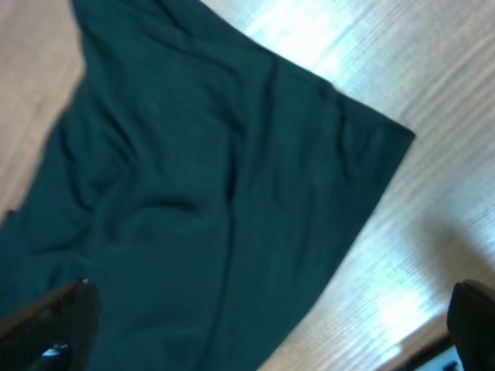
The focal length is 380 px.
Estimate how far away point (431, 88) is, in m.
0.34
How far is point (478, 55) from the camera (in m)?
0.33
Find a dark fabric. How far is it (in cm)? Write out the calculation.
Position in the image: (219, 166)
Endpoints: (49, 138), (320, 292)
Apparent span = √((320 − 49)² + (292 − 138)²) = 312 px
Physical span ≈ 35.2 cm
Distance from the camera = focal length × physical span / apparent span = 380 × 35.2 / 312 = 42.9 cm
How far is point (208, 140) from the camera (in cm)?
39.3
